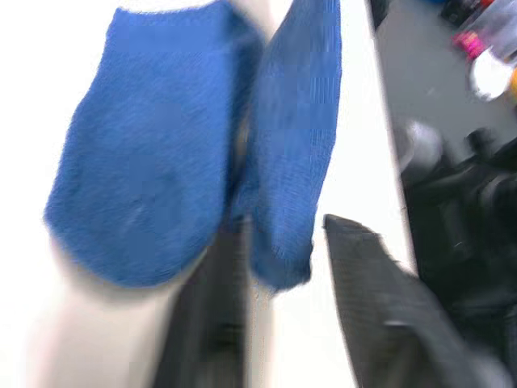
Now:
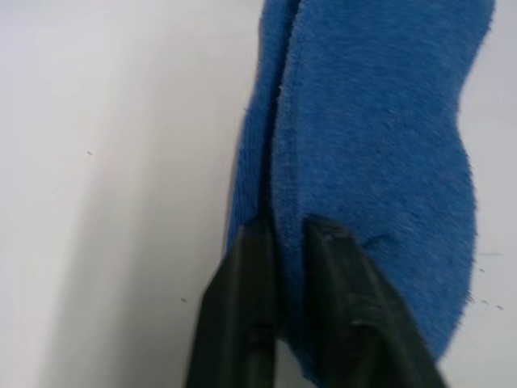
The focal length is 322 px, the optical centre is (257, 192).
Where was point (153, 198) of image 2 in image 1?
out of view
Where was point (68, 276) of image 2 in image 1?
out of view
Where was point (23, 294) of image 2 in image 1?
out of view
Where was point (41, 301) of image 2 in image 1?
out of view
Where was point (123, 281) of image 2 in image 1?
out of view
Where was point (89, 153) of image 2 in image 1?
out of view
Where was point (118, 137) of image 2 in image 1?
out of view
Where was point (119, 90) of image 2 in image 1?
out of view
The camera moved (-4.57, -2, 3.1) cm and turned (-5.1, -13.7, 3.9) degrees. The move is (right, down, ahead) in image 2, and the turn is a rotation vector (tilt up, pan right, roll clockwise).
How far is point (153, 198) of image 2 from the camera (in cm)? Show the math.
Match in image 1: out of view, so can't triangulate
Estimated depth ≈ 11.3 cm
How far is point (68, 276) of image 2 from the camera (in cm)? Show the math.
Match in image 1: out of view, so can't triangulate
Estimated depth ≈ 10.3 cm
